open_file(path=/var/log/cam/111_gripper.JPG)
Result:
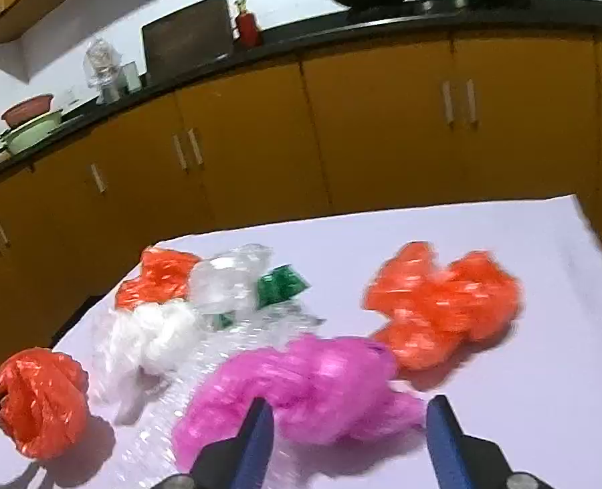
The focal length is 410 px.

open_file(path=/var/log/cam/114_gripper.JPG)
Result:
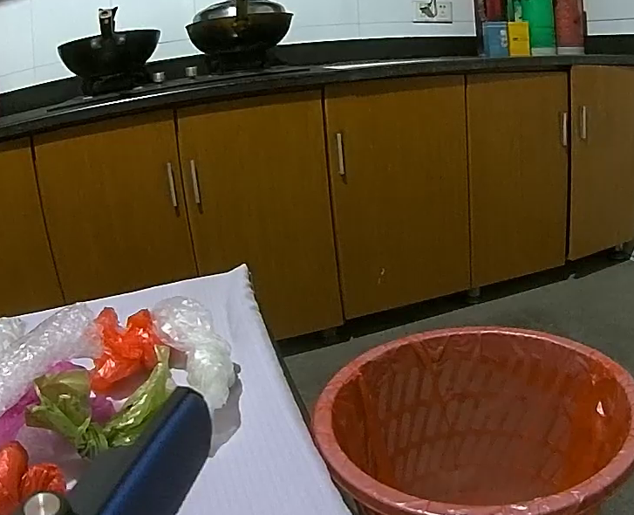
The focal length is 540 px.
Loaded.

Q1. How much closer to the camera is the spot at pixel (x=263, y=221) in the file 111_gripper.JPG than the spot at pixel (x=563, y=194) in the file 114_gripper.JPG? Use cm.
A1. 35.6 cm.

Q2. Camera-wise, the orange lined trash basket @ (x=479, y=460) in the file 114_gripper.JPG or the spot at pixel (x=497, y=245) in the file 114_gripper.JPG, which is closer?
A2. The orange lined trash basket @ (x=479, y=460) in the file 114_gripper.JPG.

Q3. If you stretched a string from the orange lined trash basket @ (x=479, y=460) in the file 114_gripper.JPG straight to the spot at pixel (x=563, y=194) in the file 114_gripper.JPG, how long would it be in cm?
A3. Approximately 128.9 cm.

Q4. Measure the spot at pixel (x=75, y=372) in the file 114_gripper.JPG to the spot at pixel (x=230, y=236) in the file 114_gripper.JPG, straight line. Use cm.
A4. Approximately 100.3 cm.

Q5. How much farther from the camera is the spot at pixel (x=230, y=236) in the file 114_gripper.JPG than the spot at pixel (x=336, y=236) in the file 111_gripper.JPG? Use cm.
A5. 90.5 cm.

